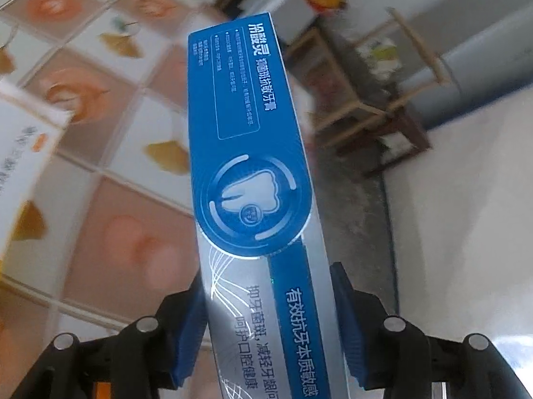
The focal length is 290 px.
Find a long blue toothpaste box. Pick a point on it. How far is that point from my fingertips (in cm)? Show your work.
Where the fingertips would meet: pixel (272, 273), depth: about 13.1 cm
Long blue toothpaste box: pixel (274, 334), depth: about 9.4 cm
Ahead = object depth - fingertip depth = 9.4 - 13.1 = -3.7 cm
Right of the fingertips: about 0.1 cm
Down from the fingertips: about 1.3 cm
Distance = sqrt(ahead^2 + right^2 + down^2) = sqrt((-3.7)^2 + 0.1^2 + 1.3^2) = 3.9 cm
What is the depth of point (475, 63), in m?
1.331
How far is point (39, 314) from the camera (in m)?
0.118
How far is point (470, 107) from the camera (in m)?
1.581
